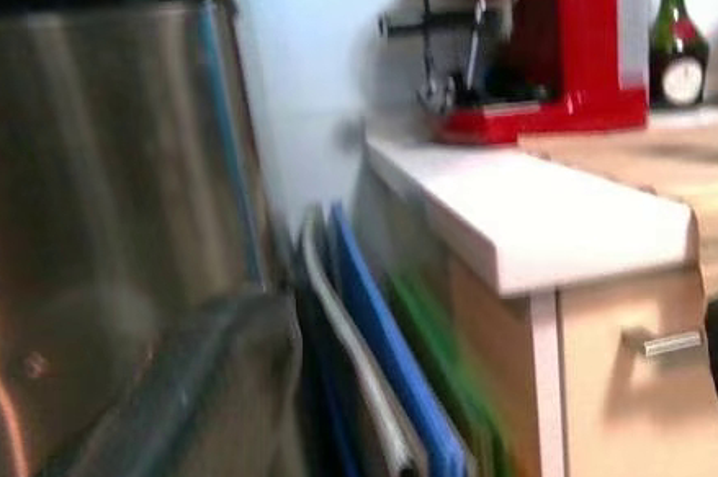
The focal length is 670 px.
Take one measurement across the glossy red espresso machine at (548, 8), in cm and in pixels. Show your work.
Physical size ≈ 27.3 cm
Edges: (424, 6), (648, 11)
Apparent size = √((648 − 424)² + (11 − 6)²) = 224 px
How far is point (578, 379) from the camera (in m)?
0.462
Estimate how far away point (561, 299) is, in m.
0.439
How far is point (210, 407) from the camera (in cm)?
6.8
